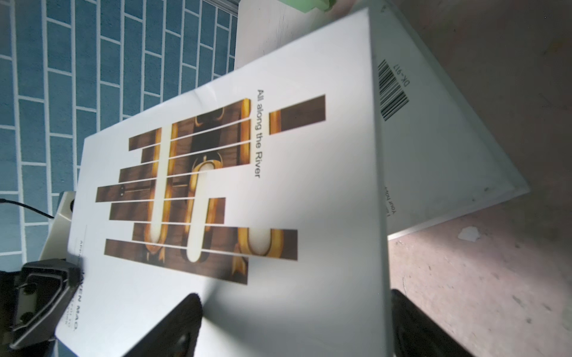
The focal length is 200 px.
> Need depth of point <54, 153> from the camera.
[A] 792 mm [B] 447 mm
[B] 447 mm
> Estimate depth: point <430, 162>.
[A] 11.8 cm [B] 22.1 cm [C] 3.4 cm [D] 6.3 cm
[A] 11.8 cm
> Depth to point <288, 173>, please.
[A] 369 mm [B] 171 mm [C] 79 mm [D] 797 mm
[C] 79 mm
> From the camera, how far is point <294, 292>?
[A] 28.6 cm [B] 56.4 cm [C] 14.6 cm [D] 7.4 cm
[D] 7.4 cm
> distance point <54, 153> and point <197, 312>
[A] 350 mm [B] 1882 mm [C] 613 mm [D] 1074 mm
[C] 613 mm
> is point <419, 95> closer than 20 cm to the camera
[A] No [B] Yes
[B] Yes
